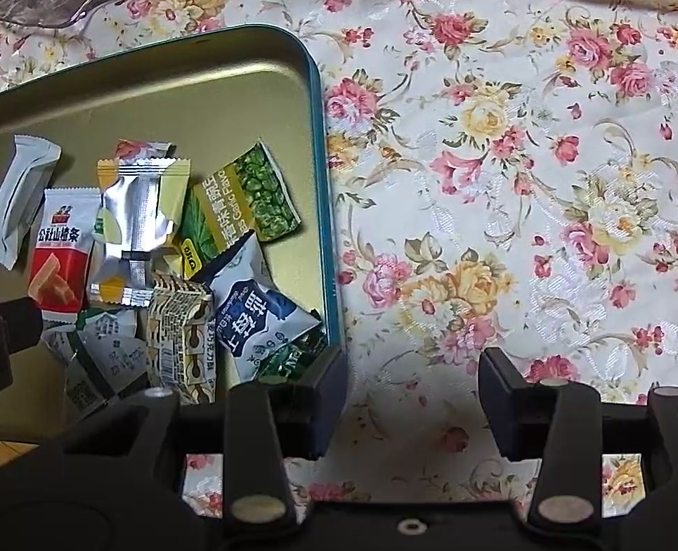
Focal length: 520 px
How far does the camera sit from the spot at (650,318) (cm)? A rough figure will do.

Around 22 cm.

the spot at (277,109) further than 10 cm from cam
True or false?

True

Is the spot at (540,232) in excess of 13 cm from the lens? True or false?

True

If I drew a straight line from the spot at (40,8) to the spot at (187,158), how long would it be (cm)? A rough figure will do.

approx 16 cm

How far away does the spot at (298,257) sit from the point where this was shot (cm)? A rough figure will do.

The spot at (298,257) sits about 25 cm away.

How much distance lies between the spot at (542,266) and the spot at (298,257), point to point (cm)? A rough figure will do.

12 cm or so.

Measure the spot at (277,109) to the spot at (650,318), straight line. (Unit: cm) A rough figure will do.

22 cm

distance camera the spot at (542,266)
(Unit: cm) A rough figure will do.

The spot at (542,266) sits about 24 cm away.

